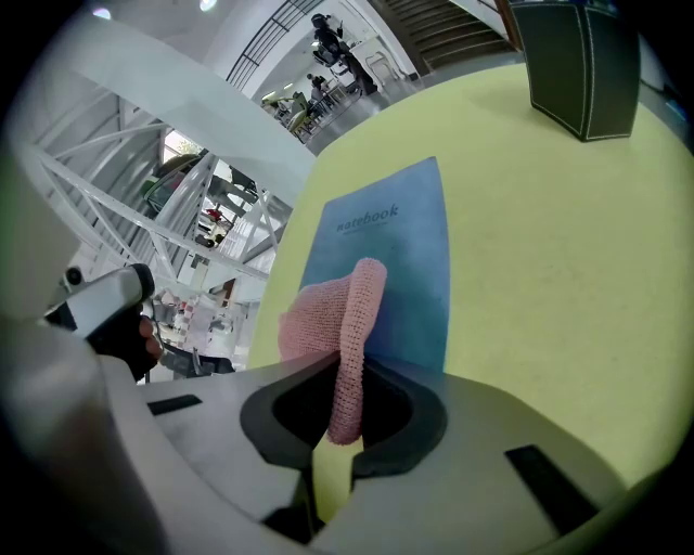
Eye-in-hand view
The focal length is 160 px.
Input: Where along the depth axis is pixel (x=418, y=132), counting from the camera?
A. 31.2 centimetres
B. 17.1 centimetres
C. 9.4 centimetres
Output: B.
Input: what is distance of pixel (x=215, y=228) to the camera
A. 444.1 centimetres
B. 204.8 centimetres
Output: A.
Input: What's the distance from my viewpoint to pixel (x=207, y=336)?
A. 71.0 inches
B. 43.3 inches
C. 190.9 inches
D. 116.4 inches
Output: A.
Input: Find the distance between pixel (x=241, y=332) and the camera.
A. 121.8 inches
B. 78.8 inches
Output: B.
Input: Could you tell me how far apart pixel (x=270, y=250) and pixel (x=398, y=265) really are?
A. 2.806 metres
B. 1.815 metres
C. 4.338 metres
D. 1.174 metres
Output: B.
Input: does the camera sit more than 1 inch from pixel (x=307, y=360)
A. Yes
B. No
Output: A.
